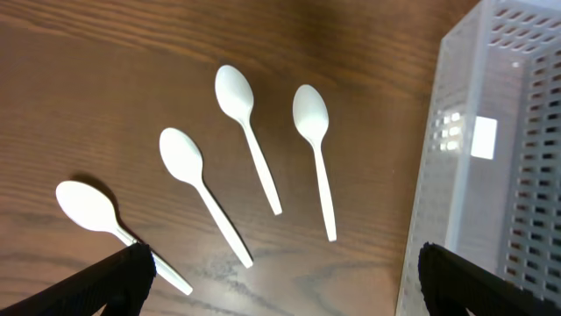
**What's the approach-axis offset to the white spoon located at (181, 157) from the fingertips (millimeters)? Tell me briefly.**
Approx. 198 mm.

**From the fingertips, how far forward (along the gripper axis) is the white basket located at (487, 204) (millimeters)? Tell me briefly.**
About 187 mm.

**Is the target, the white basket located at (487, 204), left or right of where the fingers are? Tell me briefly.**
Right, judging by the image.

**quick check: the white spoon located at (181, 157) left or right of the tool tip
Tell me briefly.**
Left!

